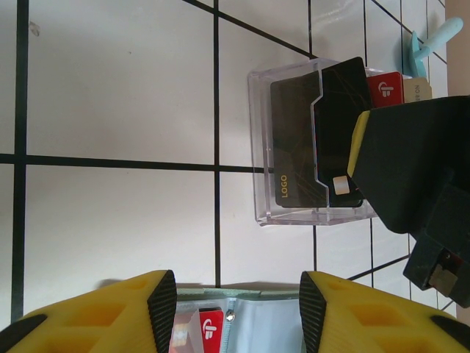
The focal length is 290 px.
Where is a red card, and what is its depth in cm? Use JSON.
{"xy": [211, 319], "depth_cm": 16.2}
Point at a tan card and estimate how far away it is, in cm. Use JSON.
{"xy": [416, 88], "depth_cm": 21.0}
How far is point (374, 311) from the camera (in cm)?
7.0
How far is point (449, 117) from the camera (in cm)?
10.1
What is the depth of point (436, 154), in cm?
10.6
